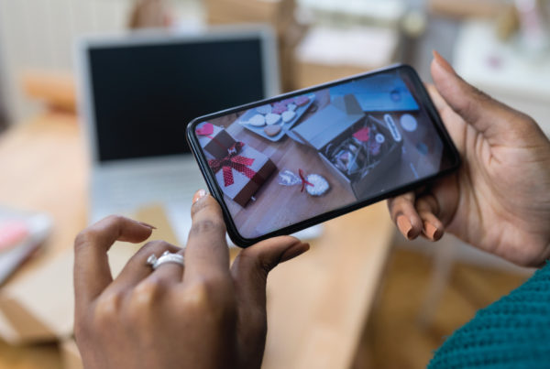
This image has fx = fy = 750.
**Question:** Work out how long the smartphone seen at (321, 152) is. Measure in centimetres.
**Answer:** about 15.0 centimetres

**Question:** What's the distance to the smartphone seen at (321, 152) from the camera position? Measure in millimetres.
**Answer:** about 462 millimetres

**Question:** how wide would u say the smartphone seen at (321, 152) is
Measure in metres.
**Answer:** about 0.080 metres

